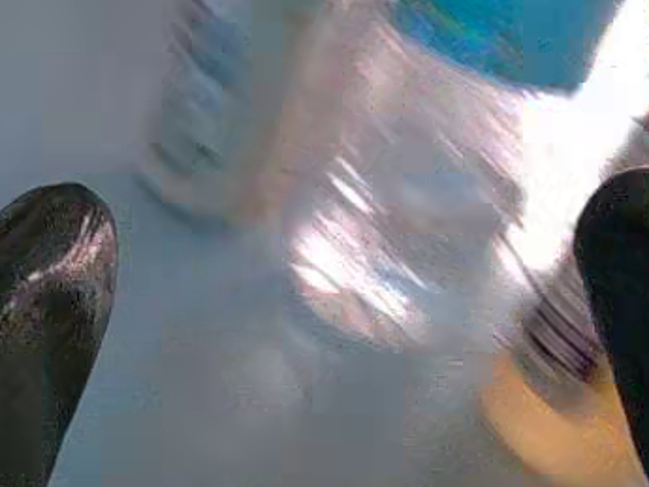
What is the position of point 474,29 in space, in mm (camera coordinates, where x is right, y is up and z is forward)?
(38, 55, 192)

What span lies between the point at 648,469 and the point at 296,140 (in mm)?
191

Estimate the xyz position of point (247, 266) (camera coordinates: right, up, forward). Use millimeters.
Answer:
(-26, -7, 258)

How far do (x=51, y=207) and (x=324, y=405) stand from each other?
0.140 metres

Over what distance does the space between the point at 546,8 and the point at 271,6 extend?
0.085 m

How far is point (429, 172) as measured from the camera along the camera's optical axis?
0.213m

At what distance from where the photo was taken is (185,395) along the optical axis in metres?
0.198

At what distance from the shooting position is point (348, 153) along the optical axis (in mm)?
231

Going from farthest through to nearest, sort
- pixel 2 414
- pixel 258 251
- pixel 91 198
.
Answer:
pixel 258 251 → pixel 91 198 → pixel 2 414

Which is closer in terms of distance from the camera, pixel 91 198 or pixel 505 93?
pixel 91 198

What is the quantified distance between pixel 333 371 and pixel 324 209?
50 millimetres

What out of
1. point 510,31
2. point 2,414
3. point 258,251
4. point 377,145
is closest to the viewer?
point 2,414

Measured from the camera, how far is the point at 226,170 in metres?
0.254

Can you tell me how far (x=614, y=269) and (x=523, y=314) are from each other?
14.0 cm

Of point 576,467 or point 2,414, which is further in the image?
point 576,467

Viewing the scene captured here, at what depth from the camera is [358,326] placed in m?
0.238

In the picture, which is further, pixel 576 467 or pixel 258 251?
pixel 258 251

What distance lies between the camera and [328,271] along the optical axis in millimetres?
241

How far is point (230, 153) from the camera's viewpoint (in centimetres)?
25.1

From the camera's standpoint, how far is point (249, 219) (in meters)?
0.270

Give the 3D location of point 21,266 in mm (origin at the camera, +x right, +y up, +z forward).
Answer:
(-30, -2, 75)

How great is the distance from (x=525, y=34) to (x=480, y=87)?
17 mm

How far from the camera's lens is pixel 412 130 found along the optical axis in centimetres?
21.1
